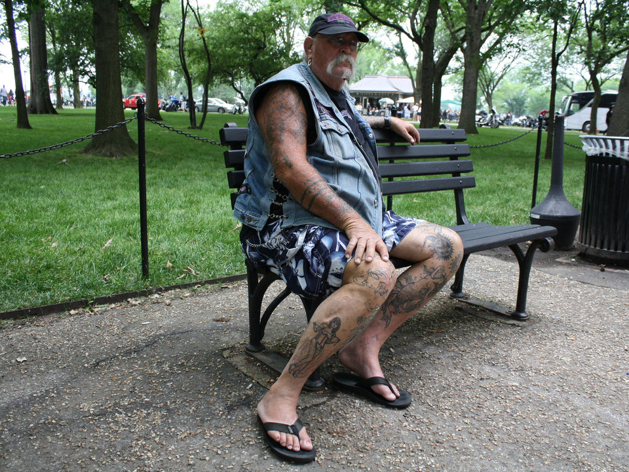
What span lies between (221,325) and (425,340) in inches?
47.4

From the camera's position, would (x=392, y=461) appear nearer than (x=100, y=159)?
Yes

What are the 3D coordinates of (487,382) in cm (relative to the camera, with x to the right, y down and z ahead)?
(83, 70, 273)

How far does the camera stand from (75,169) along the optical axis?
353 inches

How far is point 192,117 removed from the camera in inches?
799

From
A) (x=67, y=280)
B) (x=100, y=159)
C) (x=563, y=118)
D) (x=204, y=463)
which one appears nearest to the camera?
(x=204, y=463)

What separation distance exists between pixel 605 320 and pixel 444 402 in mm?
1678

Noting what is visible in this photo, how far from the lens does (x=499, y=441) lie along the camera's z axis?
2.24 metres

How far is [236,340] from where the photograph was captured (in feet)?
10.4

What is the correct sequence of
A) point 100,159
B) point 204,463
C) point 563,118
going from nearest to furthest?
point 204,463 < point 563,118 < point 100,159

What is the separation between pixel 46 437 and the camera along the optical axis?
2.19 m

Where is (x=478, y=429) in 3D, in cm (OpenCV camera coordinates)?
(67, 79, 233)

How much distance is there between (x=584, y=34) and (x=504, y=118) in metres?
25.3

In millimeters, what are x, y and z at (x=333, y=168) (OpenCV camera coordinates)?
(83, -301, 2531)

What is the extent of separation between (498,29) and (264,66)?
43.9ft

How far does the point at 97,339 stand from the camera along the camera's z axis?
3.17 metres

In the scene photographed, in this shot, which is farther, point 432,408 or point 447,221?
point 447,221

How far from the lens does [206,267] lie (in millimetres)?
4416

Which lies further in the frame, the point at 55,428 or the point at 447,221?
the point at 447,221

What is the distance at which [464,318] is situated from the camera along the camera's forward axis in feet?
11.9

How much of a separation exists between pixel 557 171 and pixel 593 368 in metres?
3.00

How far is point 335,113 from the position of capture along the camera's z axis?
8.65 ft

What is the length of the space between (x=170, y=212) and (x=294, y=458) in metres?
4.45
